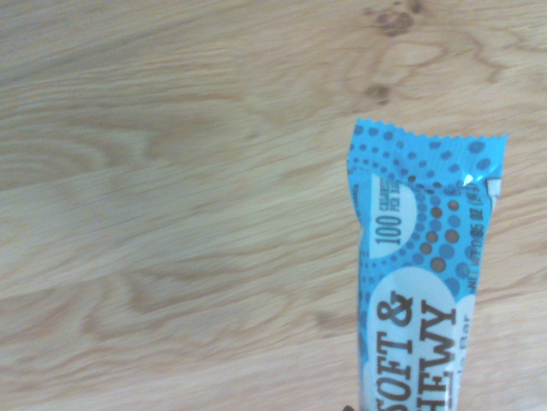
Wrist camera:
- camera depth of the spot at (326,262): 24.3 cm
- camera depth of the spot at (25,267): 24.1 cm
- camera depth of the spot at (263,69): 25.3 cm
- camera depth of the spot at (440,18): 25.5 cm
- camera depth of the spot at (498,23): 25.5 cm
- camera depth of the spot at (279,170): 24.7 cm
